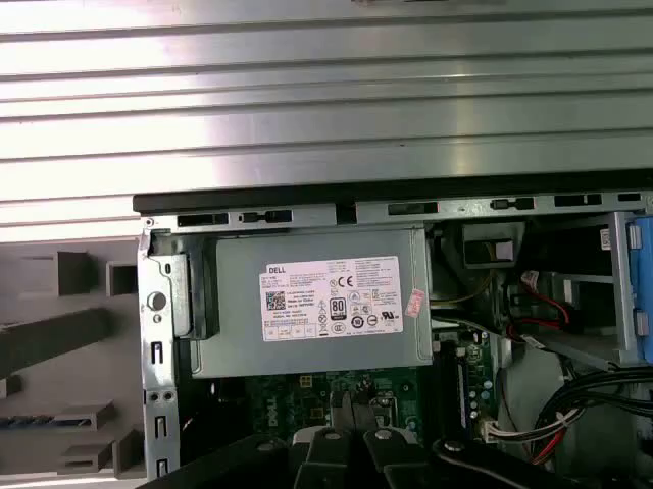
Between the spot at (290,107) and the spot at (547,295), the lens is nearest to the spot at (547,295).
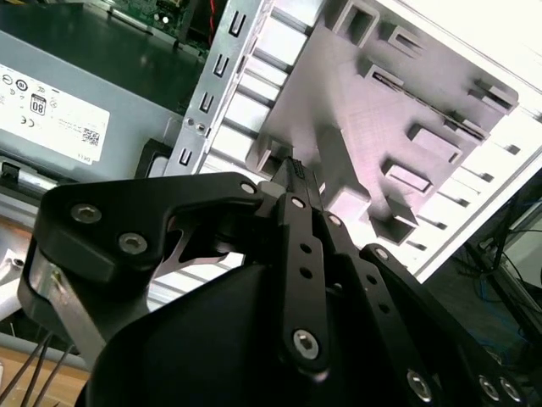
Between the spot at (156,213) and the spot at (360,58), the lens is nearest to the spot at (156,213).
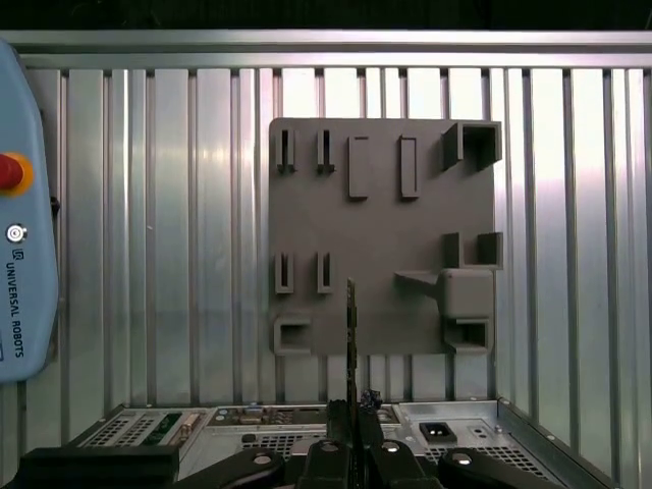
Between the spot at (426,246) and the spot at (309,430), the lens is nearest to the spot at (309,430).
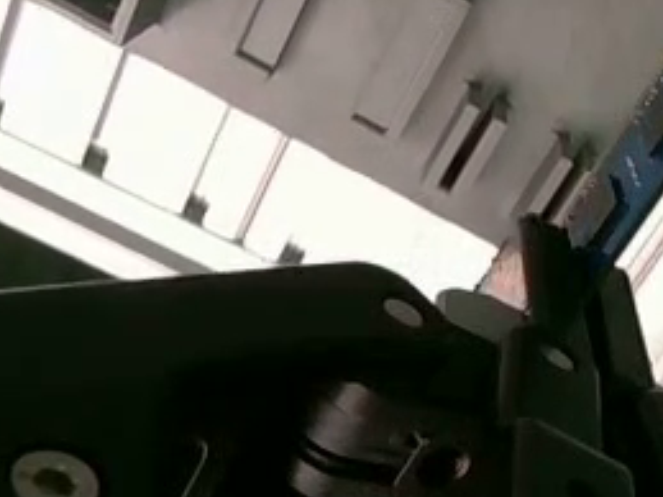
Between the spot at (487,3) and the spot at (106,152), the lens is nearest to the spot at (487,3).
